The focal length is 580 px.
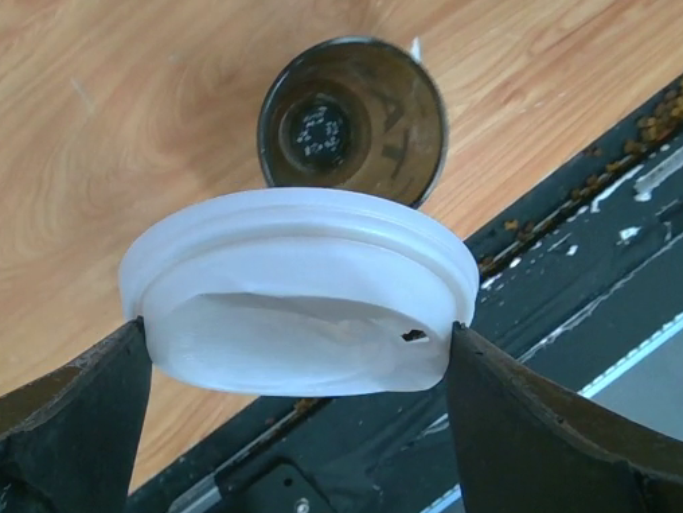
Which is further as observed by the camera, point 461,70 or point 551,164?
point 551,164

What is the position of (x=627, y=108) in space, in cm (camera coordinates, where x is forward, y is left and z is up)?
(39.7, -18.8, 9.8)

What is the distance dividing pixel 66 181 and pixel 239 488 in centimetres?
23.3

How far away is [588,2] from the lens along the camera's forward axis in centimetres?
37.4

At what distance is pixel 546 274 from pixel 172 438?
0.279 meters

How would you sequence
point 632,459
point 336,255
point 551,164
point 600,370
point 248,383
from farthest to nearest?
1. point 600,370
2. point 551,164
3. point 248,383
4. point 336,255
5. point 632,459

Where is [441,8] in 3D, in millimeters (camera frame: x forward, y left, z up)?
(354, -59, 148)

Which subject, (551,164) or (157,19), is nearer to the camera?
(157,19)

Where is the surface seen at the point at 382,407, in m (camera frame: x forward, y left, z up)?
(0.407, -0.028, -0.105)

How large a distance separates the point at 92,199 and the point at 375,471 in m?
0.266

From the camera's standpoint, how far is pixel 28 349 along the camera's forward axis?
0.343 meters

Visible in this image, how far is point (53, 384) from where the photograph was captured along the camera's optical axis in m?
0.095

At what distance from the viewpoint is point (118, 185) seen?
33.4cm

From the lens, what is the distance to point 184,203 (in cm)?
34.5

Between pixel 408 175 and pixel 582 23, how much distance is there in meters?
0.176

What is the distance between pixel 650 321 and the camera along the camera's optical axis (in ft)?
1.435

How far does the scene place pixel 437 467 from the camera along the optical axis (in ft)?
1.396

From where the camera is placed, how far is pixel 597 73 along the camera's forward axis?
1.268ft

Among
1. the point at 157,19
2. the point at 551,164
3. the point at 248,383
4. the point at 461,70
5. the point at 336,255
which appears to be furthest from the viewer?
the point at 551,164

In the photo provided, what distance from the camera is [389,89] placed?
0.301 m

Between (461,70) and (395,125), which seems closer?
(395,125)

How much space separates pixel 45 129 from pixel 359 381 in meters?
0.259

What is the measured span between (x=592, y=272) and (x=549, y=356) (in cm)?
6.6
